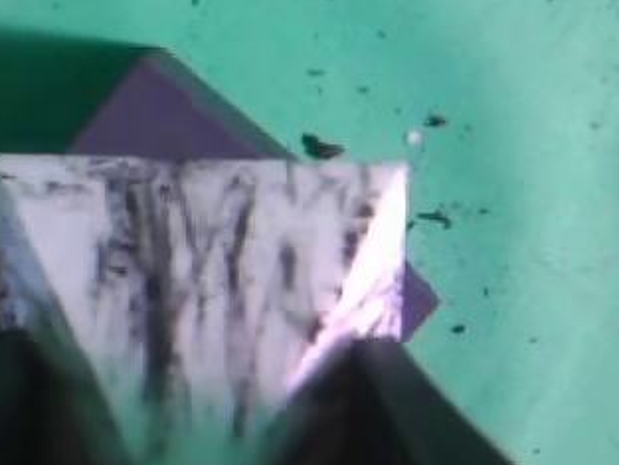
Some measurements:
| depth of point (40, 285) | 0.114 m |
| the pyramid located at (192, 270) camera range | 0.115 m |
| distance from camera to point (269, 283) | 0.117 m |
